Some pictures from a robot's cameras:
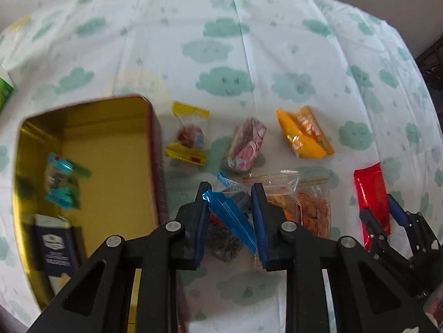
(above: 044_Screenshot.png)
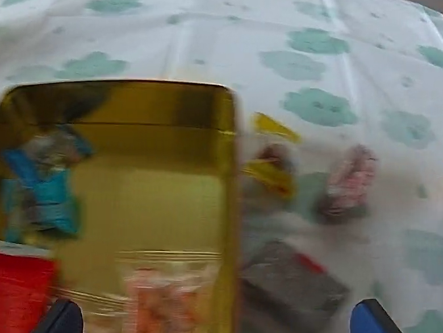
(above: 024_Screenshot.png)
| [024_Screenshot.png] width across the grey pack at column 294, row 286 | 4cm. |
